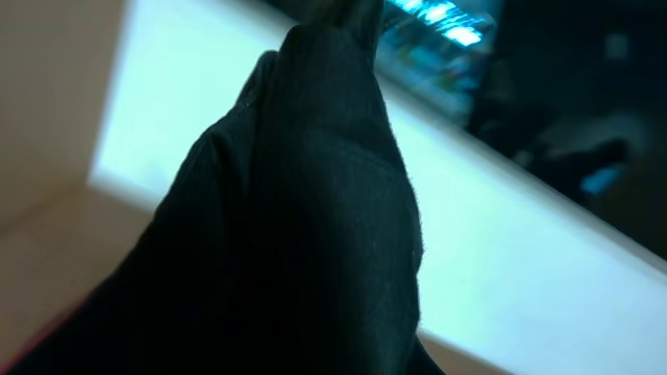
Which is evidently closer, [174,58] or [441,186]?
[174,58]

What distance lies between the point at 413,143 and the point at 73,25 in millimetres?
477

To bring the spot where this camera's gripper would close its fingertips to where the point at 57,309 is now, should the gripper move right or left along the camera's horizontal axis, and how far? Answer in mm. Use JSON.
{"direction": "left", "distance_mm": 350}

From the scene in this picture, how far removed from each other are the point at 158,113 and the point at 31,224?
0.245 metres

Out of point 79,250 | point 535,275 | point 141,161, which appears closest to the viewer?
point 79,250

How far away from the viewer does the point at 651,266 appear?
645mm

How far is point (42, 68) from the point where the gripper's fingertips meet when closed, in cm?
49.8

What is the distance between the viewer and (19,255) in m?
0.451

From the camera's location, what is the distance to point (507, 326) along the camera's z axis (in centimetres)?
72.8

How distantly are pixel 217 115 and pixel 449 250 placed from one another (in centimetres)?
47.1

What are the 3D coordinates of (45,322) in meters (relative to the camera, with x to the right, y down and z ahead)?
(-0.352, 0.163, 0.406)

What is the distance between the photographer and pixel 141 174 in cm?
57.8

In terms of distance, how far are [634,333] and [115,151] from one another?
1.102m

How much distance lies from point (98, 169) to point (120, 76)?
182 mm

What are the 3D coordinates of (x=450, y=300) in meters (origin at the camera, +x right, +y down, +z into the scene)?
(0.237, 0.231, 0.694)

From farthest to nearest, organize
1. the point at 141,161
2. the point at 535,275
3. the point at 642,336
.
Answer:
the point at 642,336 → the point at 535,275 → the point at 141,161

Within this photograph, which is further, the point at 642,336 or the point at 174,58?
the point at 642,336

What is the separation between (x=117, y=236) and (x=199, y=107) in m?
0.254

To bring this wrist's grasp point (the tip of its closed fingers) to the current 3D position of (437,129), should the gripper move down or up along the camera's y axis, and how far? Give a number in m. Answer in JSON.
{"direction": "up", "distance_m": 0.124}

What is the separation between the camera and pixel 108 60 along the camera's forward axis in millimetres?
482

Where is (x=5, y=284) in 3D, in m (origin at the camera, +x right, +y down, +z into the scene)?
(-0.410, 0.120, 0.417)

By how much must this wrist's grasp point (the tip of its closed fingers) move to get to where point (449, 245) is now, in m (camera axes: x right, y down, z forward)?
(0.213, 0.072, 0.531)

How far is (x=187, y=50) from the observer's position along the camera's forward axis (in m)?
0.476

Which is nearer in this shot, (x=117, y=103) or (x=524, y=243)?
(x=117, y=103)

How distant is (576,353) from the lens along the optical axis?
2.518 ft

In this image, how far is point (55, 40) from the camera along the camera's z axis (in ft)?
1.302

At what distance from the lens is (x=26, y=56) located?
378 mm
